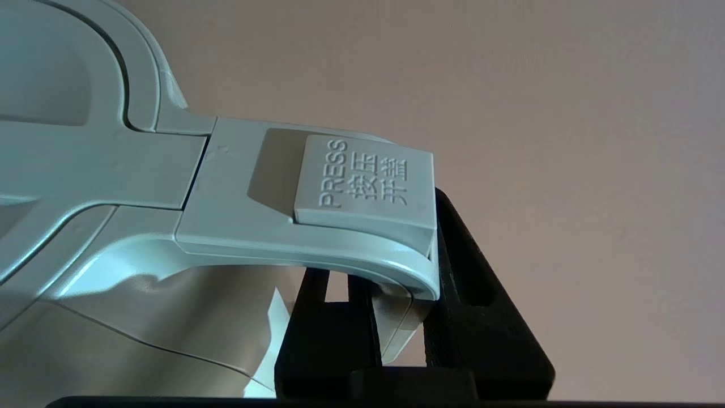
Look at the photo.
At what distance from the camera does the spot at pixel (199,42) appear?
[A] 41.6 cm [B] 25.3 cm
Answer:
B
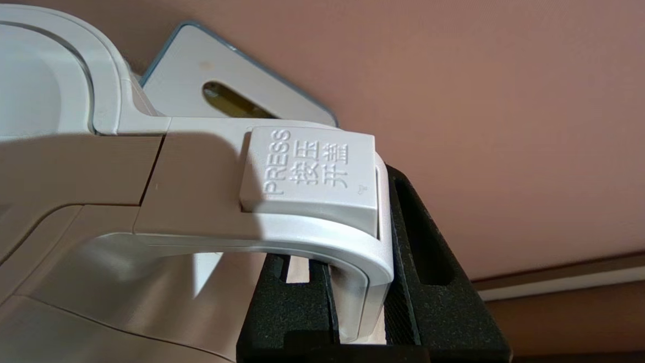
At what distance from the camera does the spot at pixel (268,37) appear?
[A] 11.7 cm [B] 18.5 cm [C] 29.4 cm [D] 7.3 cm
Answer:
C
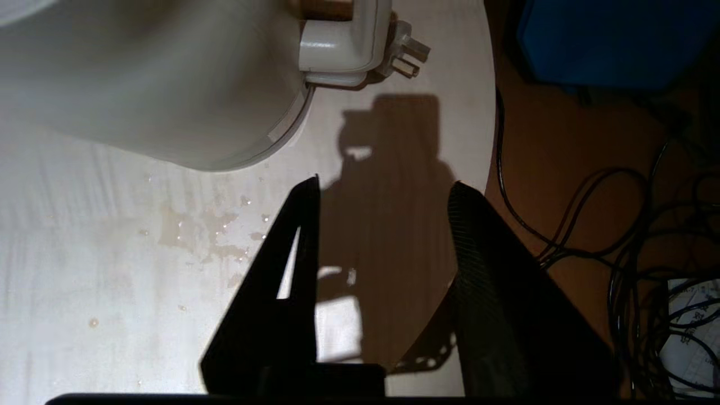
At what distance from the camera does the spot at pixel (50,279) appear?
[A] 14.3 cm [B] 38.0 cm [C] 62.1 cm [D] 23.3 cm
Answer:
D
